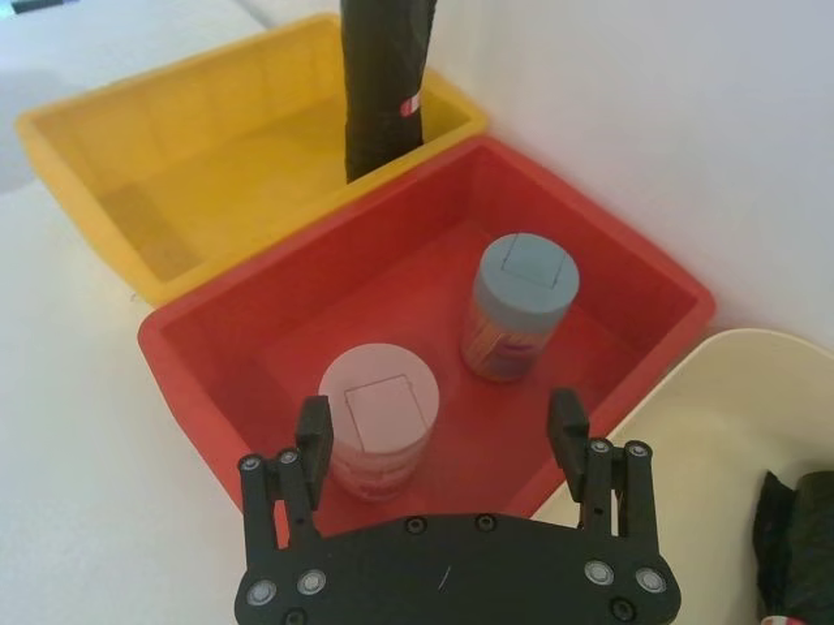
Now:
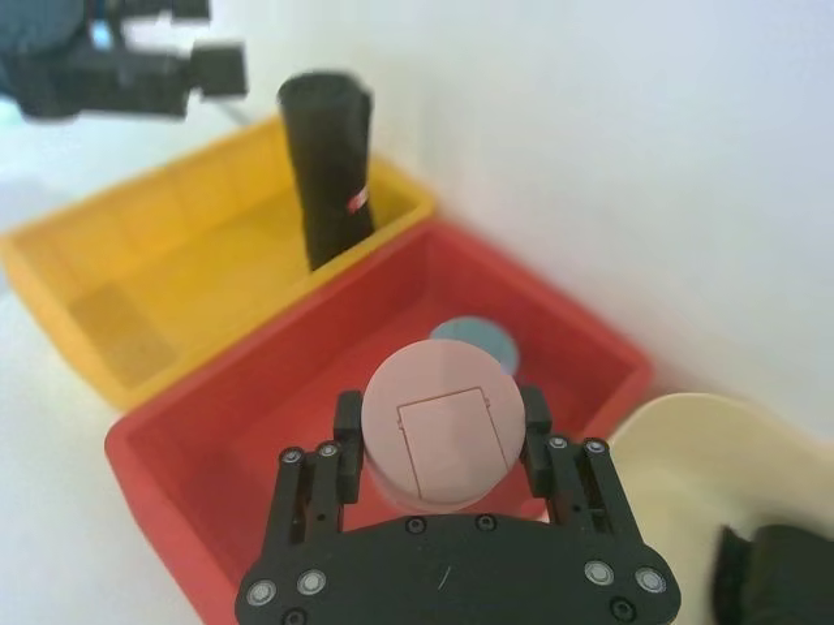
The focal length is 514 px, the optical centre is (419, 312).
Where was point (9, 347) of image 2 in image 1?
[28, 240]
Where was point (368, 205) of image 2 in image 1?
[419, 112]
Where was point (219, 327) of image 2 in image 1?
[249, 237]
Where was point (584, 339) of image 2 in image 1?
[643, 269]
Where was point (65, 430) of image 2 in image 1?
[88, 328]
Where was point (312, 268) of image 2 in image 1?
[350, 181]
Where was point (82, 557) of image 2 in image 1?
[107, 455]
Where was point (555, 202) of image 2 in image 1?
[626, 120]
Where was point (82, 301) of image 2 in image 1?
[108, 195]
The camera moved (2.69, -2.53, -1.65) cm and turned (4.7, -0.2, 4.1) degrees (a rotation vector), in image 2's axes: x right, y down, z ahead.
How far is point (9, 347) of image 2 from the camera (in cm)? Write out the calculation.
Same point in image 1: (28, 240)
Lens distortion: small
Without the rotation = (28, 240) rotated by (-4.7, 0.2, -4.1) degrees = (30, 310)
Shift in y = 310 − 347 = -37 px
Pixels from centre = 310 − 312 = -2 px
Depth = (focal length × move down − pixels from centre × move ahead) ÷ shift = (514 × (-2.53) − (-2) × (-1.65)) ÷ (-37) = (-1300.42 − 3.3) ÷ (-37) = -1303.72 ÷ (-37) = 35.2 cm
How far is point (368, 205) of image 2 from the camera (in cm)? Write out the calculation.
Same point in image 1: (419, 112)
Lens distortion: small
Without the rotation = (419, 112) rotated by (-4.7, 0.2, -4.1) degrees = (408, 160)
Shift in y = 160 − 205 = -45 px
Pixels from centre = 160 − 312 = -152 px
Depth = (focal length × move down − pixels from centre × move ahead) ÷ shift = (514 × (-2.53) − (-152) × (-1.65)) ÷ (-45) = (-1300.42 − 250.8) ÷ (-45) = -1551.22 ÷ (-45) = 34.5 cm
